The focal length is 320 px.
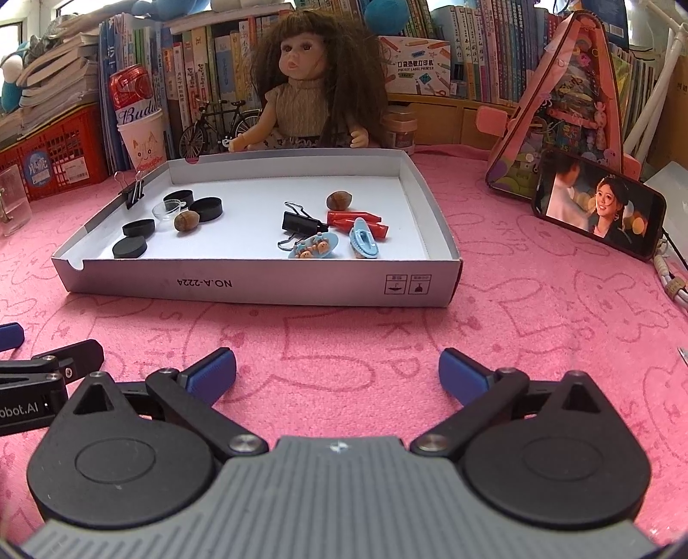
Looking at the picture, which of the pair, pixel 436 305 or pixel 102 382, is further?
pixel 436 305

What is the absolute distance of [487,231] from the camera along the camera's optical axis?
0.272 m

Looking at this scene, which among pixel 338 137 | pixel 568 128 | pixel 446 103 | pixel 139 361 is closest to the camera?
pixel 139 361

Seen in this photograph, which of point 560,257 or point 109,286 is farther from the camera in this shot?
point 560,257

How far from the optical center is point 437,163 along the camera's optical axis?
430 millimetres

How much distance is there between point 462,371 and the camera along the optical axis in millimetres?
111

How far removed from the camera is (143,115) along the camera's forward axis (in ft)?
1.207

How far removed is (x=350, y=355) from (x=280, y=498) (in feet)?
0.410

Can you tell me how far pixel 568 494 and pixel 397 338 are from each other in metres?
0.141

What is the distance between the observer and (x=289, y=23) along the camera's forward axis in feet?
0.990

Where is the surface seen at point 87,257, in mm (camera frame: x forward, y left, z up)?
(217, 223, 15)

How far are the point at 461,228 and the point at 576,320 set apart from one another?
0.135m

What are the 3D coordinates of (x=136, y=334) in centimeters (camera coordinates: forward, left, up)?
(16.9, 12.8, -3.8)

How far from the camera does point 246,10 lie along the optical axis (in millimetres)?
361

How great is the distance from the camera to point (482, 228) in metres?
0.276

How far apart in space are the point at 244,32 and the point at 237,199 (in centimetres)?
32.8

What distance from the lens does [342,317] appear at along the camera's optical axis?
0.612ft

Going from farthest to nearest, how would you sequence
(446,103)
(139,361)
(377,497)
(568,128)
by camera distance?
1. (446,103)
2. (568,128)
3. (139,361)
4. (377,497)

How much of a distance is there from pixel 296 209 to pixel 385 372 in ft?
0.622

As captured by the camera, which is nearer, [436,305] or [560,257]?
[436,305]

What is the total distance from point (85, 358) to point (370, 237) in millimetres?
207

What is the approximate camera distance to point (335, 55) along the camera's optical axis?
0.326m

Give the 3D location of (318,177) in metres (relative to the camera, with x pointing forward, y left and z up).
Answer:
(0.359, 0.025, 0.112)
